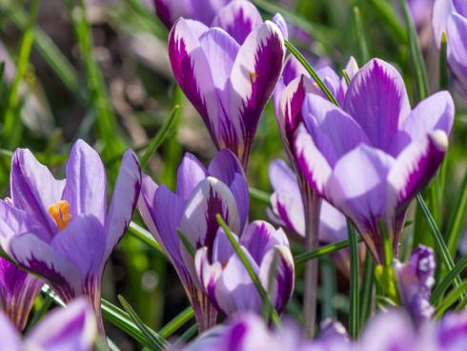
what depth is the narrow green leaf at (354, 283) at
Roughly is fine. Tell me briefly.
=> Somewhere near 41 centimetres.
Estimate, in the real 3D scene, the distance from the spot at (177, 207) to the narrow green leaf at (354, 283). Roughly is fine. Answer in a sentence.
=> They're about 5 centimetres apart.
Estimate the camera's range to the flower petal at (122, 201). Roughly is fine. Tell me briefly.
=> Approximately 39 centimetres.
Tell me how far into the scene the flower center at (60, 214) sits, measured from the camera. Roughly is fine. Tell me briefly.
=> Estimated at 40 centimetres.
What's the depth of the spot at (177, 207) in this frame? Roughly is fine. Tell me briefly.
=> Around 40 centimetres.
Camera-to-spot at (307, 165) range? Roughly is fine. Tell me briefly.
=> Maybe 38 centimetres.
